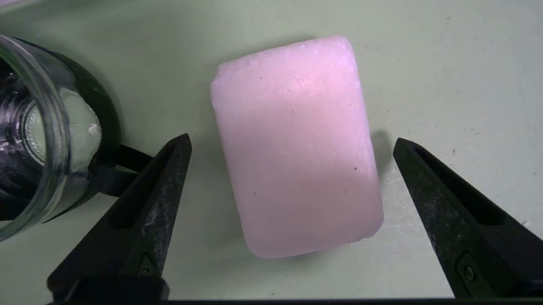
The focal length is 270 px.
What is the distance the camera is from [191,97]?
5.31 inches

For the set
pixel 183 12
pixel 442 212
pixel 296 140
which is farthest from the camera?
pixel 183 12

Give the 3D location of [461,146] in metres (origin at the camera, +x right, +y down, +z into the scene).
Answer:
(0.093, -0.004, 0.133)

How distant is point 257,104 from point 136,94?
0.069 metres

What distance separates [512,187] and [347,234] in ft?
0.304

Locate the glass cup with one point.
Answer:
[42,127]

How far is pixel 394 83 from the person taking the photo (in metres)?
0.131

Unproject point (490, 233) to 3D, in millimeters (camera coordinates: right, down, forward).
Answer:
(57, 20, 70)

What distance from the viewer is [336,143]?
0.107 metres

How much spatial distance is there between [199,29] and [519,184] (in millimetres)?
174

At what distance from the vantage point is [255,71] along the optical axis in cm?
10.5

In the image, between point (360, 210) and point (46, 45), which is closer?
point (360, 210)

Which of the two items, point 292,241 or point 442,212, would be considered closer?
point 442,212

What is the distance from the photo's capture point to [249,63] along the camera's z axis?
0.106m

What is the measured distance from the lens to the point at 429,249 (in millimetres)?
138

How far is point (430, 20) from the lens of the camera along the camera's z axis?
128mm

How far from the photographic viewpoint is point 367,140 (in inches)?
4.26

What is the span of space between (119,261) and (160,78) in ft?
0.318

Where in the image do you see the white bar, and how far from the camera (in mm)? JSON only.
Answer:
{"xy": [295, 146], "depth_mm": 107}
